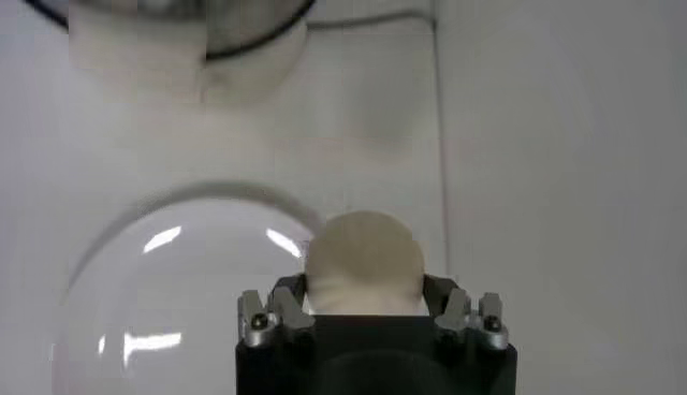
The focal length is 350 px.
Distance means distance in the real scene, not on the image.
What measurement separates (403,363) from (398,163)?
1.259 ft

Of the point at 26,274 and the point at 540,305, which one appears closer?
the point at 540,305

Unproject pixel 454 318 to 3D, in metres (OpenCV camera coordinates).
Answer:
(0.048, 0.054, 0.158)

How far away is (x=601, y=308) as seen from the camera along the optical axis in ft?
0.899

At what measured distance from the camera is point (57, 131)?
39.6 centimetres

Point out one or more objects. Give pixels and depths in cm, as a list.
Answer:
- baozi (365,263): 22.9 cm

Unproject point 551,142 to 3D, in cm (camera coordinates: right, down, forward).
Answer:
(19.2, -5.3, 32.9)

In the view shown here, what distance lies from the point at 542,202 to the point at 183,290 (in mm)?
397

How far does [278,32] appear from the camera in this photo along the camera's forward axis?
31.8cm

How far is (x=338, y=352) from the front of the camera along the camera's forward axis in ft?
0.456

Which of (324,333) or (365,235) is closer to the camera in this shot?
(324,333)

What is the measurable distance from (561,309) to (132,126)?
49.5 cm

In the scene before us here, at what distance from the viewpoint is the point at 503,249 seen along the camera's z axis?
1.269ft

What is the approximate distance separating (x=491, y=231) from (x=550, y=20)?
22.3 cm

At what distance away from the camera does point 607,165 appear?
0.906 ft

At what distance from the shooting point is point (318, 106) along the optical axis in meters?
0.478

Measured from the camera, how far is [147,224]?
390 mm

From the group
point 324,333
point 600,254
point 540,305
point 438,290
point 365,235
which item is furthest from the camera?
point 540,305
